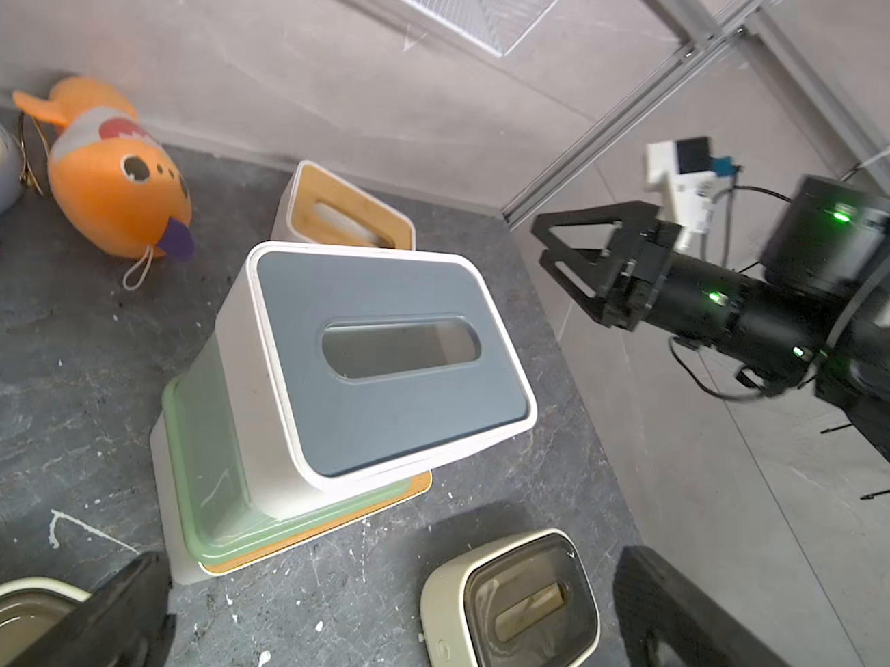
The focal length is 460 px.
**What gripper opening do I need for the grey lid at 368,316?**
11.1 centimetres

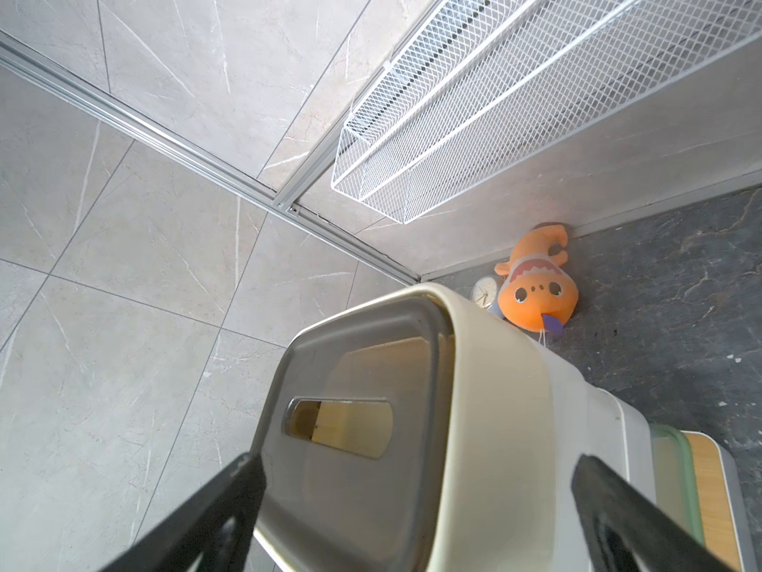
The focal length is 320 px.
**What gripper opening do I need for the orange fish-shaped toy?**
10.7 centimetres

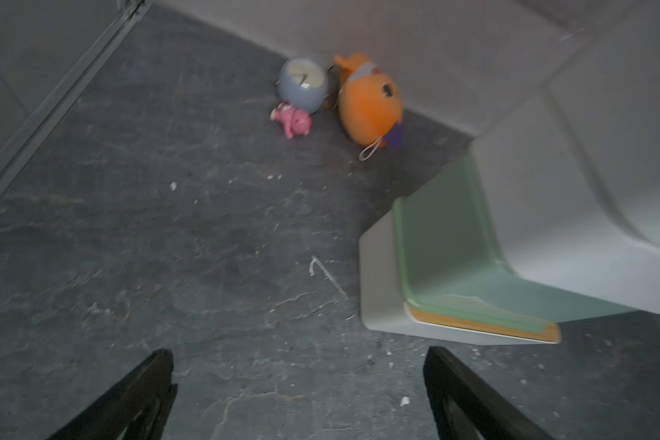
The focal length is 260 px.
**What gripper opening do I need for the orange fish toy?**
9.3 centimetres

